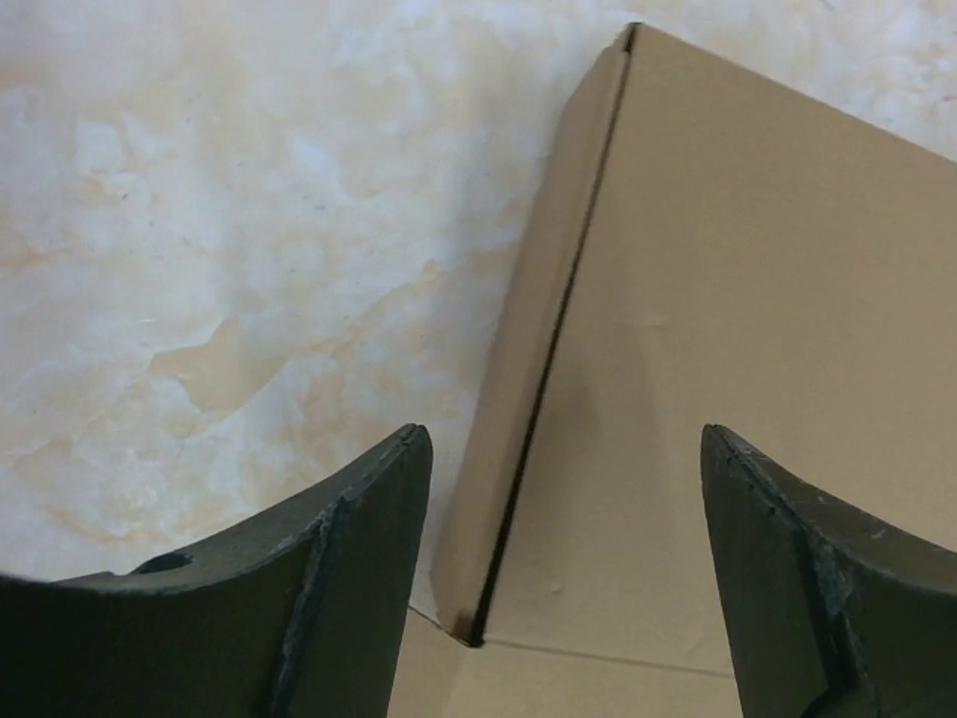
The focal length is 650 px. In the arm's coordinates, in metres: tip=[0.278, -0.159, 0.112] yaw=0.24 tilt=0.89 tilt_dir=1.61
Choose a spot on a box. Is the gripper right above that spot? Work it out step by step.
Box: pixel (788, 283)
Spot straight below the gripper: (540, 429)
Gap right in the image ≈ 0.078 m
Gap up in the image ≈ 0.043 m
Image right, in the arm's axes = (cos(yaw), sin(yaw)) = (cos(0.24), sin(0.24)) = (0.971, 0.238)
Image up, in the arm's axes = (-sin(yaw), cos(yaw)) = (-0.238, 0.971)
Move = gap right × image right + gap up × image up = 0.078 × (0.971, 0.238) + 0.043 × (-0.238, 0.971) = (0.066, 0.060) m
Goal = tip + move = (0.278, -0.159) + (0.066, 0.060) = (0.344, -0.099) m
Length of the move = √(0.066² + 0.060²) = 0.089 m
Lined up (within 0.02 m)? 0.089 ≥ 0.02, so no
